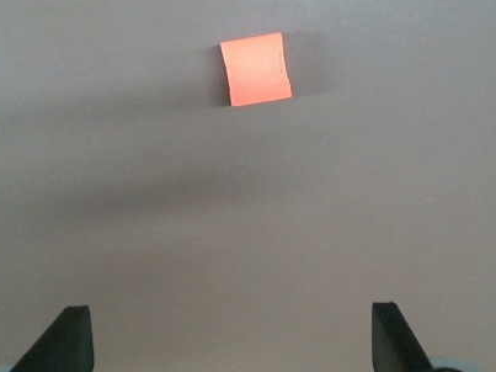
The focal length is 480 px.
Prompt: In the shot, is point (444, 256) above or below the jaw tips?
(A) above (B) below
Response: A

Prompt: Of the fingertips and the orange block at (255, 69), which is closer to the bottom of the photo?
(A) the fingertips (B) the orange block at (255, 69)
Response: A

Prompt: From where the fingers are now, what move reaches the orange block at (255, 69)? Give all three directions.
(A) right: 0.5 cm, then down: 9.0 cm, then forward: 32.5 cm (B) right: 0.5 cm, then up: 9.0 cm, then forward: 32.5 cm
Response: B

